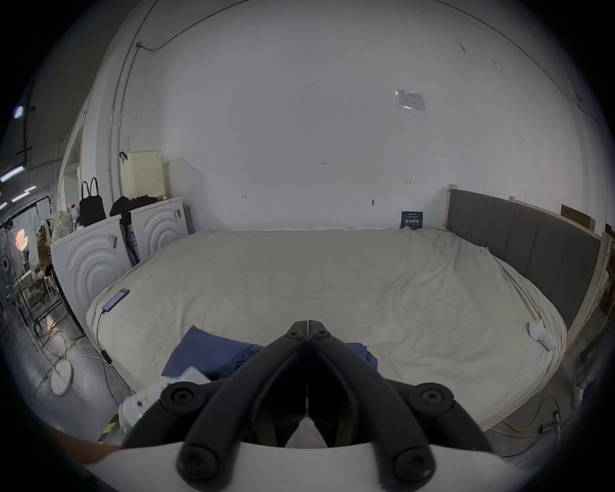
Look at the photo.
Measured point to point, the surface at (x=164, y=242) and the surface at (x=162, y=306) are 959 mm apart.
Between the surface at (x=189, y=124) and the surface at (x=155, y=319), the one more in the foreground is the surface at (x=155, y=319).
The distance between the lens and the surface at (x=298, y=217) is 1371 mm.
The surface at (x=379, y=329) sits 404 mm from the camera.
